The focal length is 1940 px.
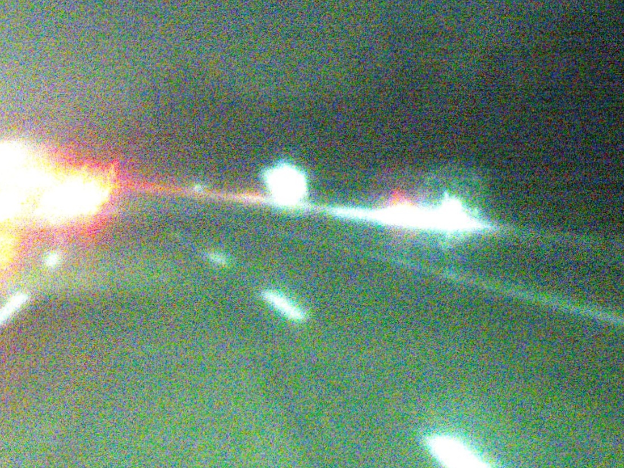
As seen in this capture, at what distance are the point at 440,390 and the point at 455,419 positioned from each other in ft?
5.79

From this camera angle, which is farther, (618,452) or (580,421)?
(580,421)

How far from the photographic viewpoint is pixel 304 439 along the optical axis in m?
11.7

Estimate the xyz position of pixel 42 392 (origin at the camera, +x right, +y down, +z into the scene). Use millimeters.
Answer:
(-1949, 1140, 14016)

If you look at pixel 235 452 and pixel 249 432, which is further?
pixel 249 432

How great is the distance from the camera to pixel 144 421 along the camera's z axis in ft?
41.4

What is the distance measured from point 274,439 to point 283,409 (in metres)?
1.68

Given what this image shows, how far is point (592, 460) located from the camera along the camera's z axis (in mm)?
10880

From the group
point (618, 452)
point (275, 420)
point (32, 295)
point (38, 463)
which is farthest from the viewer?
point (32, 295)

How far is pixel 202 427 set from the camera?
1215cm

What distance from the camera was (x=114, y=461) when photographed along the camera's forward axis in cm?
1066

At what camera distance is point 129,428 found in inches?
475

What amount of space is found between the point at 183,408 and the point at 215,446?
1.92 metres

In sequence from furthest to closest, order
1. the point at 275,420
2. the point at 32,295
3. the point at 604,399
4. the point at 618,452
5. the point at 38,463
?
the point at 32,295, the point at 604,399, the point at 275,420, the point at 618,452, the point at 38,463

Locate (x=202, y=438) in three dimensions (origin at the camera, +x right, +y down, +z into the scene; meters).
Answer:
(-0.66, 1.23, 11.78)

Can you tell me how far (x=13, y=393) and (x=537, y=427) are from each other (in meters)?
3.94

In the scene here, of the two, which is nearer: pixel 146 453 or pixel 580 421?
pixel 146 453

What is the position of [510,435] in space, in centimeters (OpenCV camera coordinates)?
(122, 124, 1204)

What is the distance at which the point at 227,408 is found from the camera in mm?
13570

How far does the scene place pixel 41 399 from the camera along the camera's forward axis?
1396 centimetres

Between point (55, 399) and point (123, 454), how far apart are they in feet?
9.06

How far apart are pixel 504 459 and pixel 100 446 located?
2.44 meters

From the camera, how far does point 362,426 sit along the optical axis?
40.1 feet
